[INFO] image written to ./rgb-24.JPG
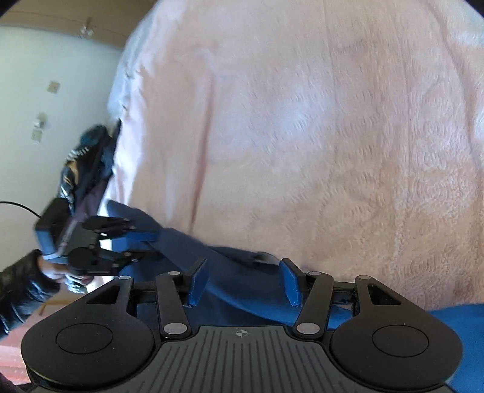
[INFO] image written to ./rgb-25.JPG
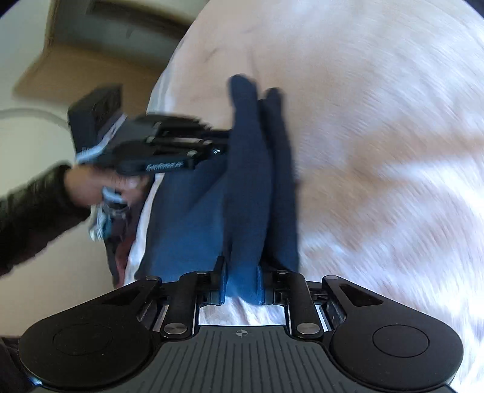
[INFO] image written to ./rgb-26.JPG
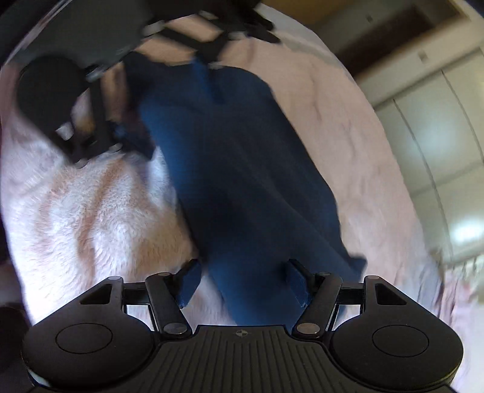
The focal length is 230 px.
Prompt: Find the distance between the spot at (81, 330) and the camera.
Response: Estimated at 4.7 cm.

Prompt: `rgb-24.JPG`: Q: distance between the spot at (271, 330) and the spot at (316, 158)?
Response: I'd say 15.3 cm.

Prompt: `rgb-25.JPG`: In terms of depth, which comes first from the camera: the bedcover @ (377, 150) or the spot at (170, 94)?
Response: The bedcover @ (377, 150) is nearer the lens.

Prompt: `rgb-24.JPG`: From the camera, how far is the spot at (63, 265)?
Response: Roughly 24.7 cm from the viewpoint.

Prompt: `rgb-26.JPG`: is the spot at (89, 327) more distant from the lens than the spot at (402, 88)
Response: No

